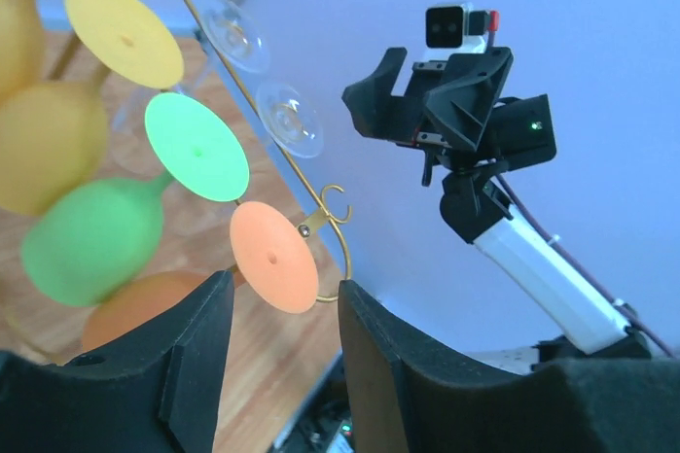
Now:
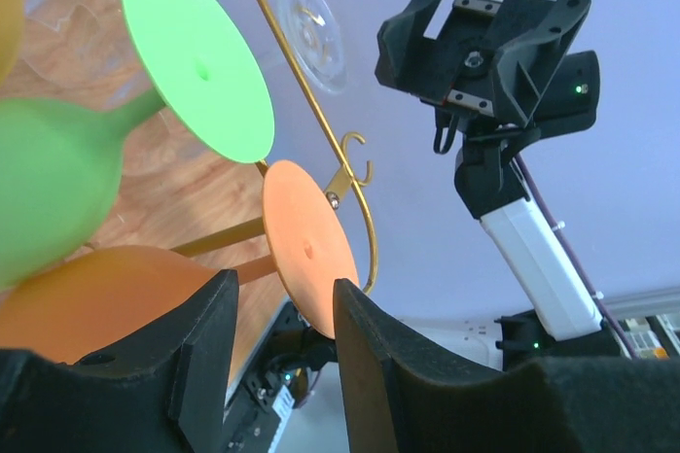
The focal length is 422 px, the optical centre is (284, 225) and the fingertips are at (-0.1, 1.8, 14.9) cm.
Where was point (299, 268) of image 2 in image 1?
[262, 270]
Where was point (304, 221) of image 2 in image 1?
[266, 237]
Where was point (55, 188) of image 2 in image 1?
[118, 227]
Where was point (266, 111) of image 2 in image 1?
[243, 170]
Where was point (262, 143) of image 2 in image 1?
[237, 189]
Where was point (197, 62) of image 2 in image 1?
[194, 146]
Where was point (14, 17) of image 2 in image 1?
[102, 133]
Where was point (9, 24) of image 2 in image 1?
[99, 138]
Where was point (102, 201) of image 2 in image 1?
[150, 236]
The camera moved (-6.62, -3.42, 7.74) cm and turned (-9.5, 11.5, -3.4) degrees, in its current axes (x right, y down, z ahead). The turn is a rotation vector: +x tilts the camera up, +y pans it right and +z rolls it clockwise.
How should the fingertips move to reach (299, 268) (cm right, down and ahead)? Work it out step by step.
Same point in image 1: (262, 270)
Lens distortion: small
With the camera's turn undone = (262, 270) rotated by (9.5, -11.5, 3.4) degrees = (174, 196)
Disparity in x = 174 - 299 = -125 px
Pixels from centre = 174 - 284 = -110 px
Depth = (focal length * move right - pixels from centre * move ahead) / disparity = (422 * (-6.62) - (-110) * 7.74) / (-125) = (-2793.64 - (-851.4)) / (-125) = -1942.24 / (-125) = 15.5 cm
Right of the camera = (x - centre x) * depth / focal length = (299 - 284) * 15.5 / 422 = 0.6 cm
Down from the camera = (y - centre y) * depth / focal length = (268 - 225) * 15.5 / 422 = 1.6 cm
Offset = (right, down, depth) - fingertips = (0.6, 1.6, 15.5) - (-0.1, 1.8, 14.9) = (0.7, -0.2, 0.6) cm
Is that point where the fingertips would close? maybe
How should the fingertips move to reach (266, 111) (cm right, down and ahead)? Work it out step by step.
Same point in image 1: (243, 170)
Lens distortion: small
With the camera's turn undone = (243, 170) rotated by (9.5, -11.5, 3.4) degrees = (157, 87)
Disparity in x = 157 - 266 = -109 px
Pixels from centre = 157 - 284 = -127 px
Depth = (focal length * move right - pixels from centre * move ahead) / disparity = (422 * (-6.62) - (-127) * 7.74) / (-109) = (-2793.64 - (-982.98)) / (-109) = -1810.66 / (-109) = 16.6 cm
Right of the camera = (x - centre x) * depth / focal length = (266 - 284) * 16.6 / 422 = -0.7 cm
Down from the camera = (y - centre y) * depth / focal length = (111 - 225) * 16.6 / 422 = -4.5 cm
Offset = (right, down, depth) - fingertips = (-0.7, -4.5, 16.6) - (-0.1, 1.8, 14.9) = (-0.6, -6.3, 1.7) cm
Is that point where the fingertips would close? no
